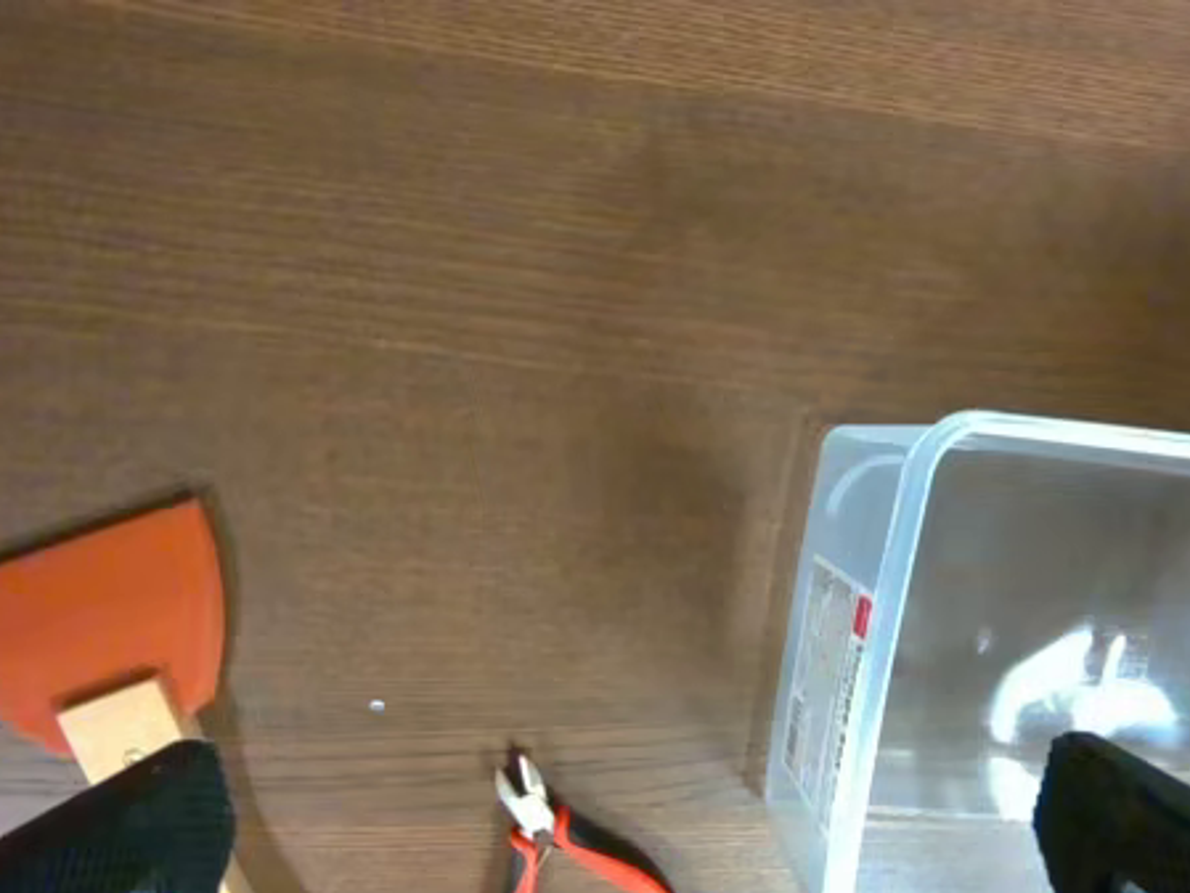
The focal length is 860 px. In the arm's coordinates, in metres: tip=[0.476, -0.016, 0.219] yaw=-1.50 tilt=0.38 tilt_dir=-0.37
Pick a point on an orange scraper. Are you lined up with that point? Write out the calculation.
Orange scraper: pixel (75, 634)
Where the gripper would land: (533, 501)
Error right in the image ≈ -0.156 m
Error up in the image ≈ -0.042 m
Image right, in the arm's axes = (cos(yaw), sin(yaw)) = (cos(-1.50), sin(-1.50)) = (0.071, -0.997)
Image up, in the arm's axes = (-sin(yaw), cos(yaw)) = (0.997, 0.071)
Move = error right × image right + error up × image up = -0.156 × (0.071, -0.997) + (-0.042) × (0.997, 0.071) = (-0.053, 0.153) m
Goal = tip + move = (0.476, -0.016) + (-0.053, 0.153) = (0.423, 0.137) m
Distance to move = √((-0.053)² + 0.153²) = 0.162 m
Lined up (within 0.02 m)? 0.162 ≥ 0.02, so no
